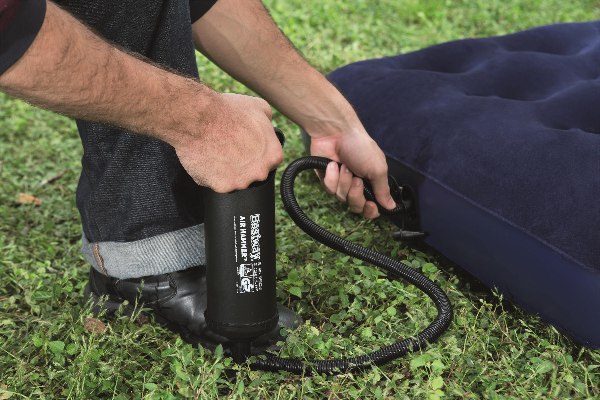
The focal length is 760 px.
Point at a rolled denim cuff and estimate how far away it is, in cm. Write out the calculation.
Pixel: (147, 253)
Edge pixels: (87, 261), (203, 247)
Apparent size = √((203 − 87)² + (261 − 247)²) = 117 px
Real size ≈ 14.3 cm
Depth = focal length × real size / apparent size = 760 × 14.3 / 117 = 92.9 cm
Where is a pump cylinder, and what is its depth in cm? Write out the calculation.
Pixel: (241, 260)
Edge pixels: (239, 339), (275, 131)
Apparent size = √((275 − 239)² + (339 − 131)²) = 211 px
Real size ≈ 23.6 cm
Depth = focal length × real size / apparent size = 760 × 23.6 / 211 = 85.0 cm
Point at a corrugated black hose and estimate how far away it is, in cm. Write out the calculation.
Pixel: (369, 259)
Edge pixels: (299, 158), (390, 360)
Apparent size = √((390 − 299)² + (360 − 158)²) = 222 px
Real size ≈ 27.1 cm
Depth = focal length × real size / apparent size = 760 × 27.1 / 222 = 92.8 cm
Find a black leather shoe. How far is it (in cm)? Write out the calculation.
Pixel: (178, 305)
Edge pixels: (90, 280), (284, 337)
Apparent size = √((284 − 90)² + (337 − 280)²) = 202 px
Real size ≈ 25.1 cm
Depth = focal length × real size / apparent size = 760 × 25.1 / 202 = 94.4 cm
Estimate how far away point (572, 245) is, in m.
0.83
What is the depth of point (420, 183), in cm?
100.6
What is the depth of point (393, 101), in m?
1.08
